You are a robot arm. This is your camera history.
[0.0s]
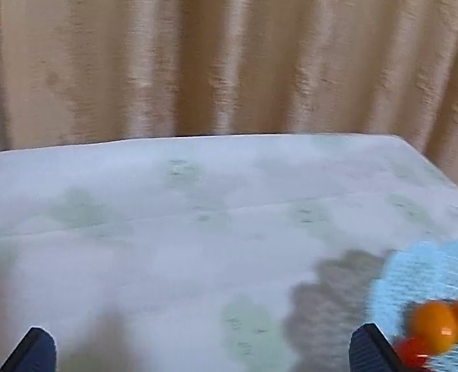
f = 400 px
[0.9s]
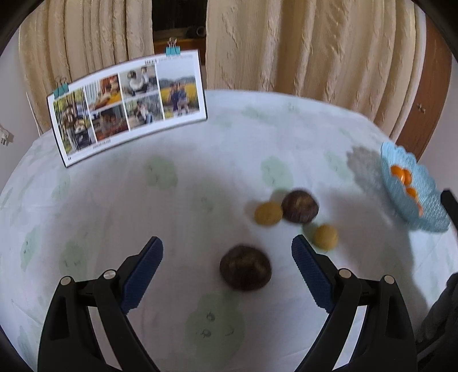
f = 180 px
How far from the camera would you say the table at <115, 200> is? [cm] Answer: 18.3 cm
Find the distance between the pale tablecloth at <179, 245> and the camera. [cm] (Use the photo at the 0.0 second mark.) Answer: 33.9 cm
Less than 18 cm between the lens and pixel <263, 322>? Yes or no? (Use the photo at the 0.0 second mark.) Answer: no
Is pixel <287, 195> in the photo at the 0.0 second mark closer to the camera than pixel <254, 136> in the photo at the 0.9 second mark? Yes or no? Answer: no
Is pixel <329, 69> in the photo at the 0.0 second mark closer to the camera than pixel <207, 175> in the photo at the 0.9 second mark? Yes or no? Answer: no
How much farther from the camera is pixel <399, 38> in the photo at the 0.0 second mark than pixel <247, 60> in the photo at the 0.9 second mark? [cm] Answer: 24.0 cm
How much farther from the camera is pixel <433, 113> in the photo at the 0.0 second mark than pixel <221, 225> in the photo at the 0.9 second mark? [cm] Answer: 67.4 cm
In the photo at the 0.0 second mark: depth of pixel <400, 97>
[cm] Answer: 84.1 cm
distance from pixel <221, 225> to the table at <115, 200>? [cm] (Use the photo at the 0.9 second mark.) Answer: 13.4 cm
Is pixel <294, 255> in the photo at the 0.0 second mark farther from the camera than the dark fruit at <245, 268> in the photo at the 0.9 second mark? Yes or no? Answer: yes
